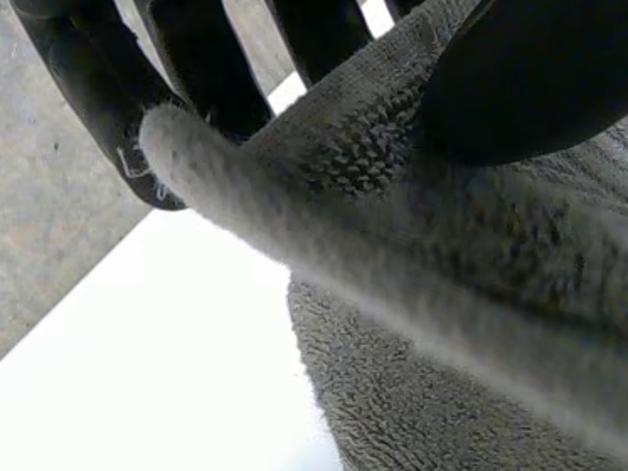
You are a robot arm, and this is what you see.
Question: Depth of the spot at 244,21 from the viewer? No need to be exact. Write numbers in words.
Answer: Six hundred fifty-two millimetres.

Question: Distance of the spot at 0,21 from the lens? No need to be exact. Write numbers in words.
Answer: Five hundred fifty-seven millimetres.

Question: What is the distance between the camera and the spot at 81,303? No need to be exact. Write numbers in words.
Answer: Five hundred sixty-seven millimetres.

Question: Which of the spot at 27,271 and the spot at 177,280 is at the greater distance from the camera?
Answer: The spot at 27,271.

